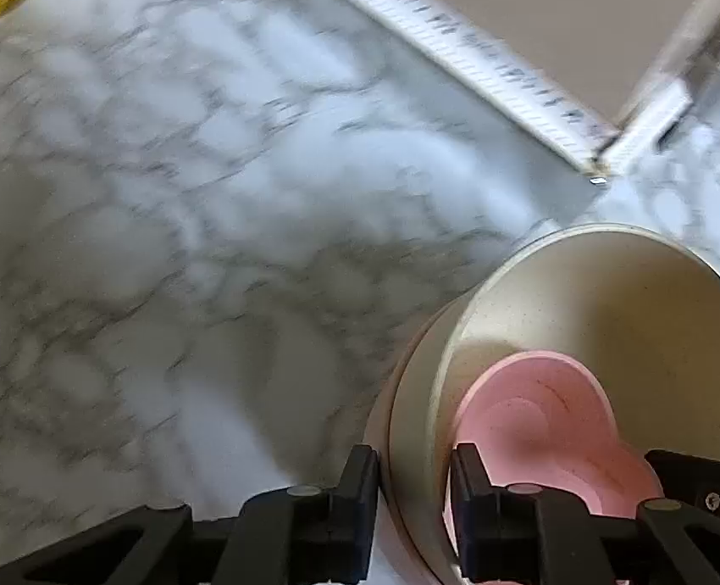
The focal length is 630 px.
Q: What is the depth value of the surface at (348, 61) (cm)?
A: It's 41.5 cm away.
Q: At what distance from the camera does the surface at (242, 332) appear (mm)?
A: 300 mm, roughly.
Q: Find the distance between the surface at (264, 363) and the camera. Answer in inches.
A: It's roughly 11.6 in from the lens.
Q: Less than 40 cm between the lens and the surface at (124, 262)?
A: yes
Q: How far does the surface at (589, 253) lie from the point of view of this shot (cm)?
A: That's 16.4 cm.
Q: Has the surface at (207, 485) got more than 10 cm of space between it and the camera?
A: yes
